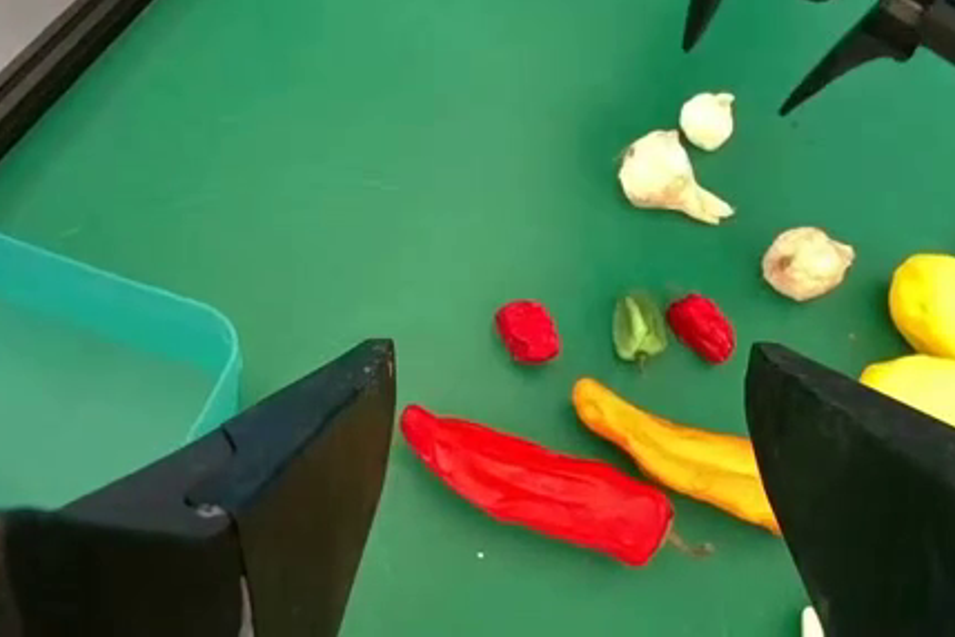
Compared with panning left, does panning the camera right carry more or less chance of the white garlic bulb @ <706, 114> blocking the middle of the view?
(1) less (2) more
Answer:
(2) more
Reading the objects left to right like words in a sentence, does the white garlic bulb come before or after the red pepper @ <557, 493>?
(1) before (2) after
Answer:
(2) after
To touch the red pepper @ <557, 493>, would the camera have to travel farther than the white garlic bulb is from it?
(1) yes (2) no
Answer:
(2) no
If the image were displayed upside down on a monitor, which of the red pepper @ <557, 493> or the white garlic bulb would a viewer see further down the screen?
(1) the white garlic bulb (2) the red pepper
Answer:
(1) the white garlic bulb
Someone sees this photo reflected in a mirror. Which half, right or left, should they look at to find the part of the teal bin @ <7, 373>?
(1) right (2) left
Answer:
(1) right
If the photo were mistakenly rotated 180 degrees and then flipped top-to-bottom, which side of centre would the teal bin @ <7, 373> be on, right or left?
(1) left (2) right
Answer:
(2) right
